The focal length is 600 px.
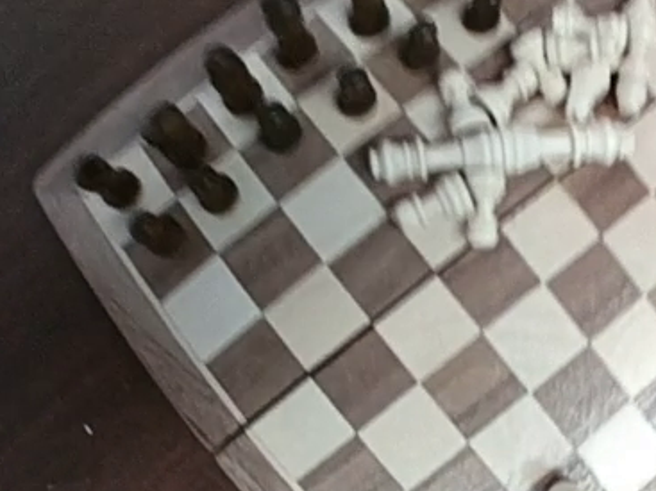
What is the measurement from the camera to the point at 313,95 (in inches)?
9.47

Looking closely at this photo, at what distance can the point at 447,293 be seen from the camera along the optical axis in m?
0.222

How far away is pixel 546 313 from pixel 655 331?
4.7cm

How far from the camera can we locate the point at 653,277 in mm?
214

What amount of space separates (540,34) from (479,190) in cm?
7.0

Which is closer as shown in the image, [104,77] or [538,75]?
[538,75]

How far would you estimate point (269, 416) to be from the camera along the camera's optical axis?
0.223m

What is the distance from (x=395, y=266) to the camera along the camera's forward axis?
22.6 centimetres

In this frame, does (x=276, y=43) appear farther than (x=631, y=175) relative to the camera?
Yes

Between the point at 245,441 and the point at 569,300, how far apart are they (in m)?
0.137

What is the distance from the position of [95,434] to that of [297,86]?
17.7 centimetres

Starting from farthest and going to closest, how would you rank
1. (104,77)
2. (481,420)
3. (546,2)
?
(104,77), (546,2), (481,420)

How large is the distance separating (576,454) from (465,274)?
0.083m

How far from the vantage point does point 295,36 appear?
222 mm

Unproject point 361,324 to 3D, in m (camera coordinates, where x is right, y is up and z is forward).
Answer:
(0.013, -0.029, 0.224)

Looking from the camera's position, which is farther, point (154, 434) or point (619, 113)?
point (154, 434)

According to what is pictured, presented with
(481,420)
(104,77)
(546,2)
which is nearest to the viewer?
(481,420)

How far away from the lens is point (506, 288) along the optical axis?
220 mm

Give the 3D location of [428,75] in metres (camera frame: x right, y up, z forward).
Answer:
(0.038, 0.069, 0.236)

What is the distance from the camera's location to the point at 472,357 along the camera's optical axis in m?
0.218

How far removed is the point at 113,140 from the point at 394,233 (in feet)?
0.416

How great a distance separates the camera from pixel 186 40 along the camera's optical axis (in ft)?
0.915

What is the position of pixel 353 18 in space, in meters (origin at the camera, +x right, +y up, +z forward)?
(0.007, 0.092, 0.234)
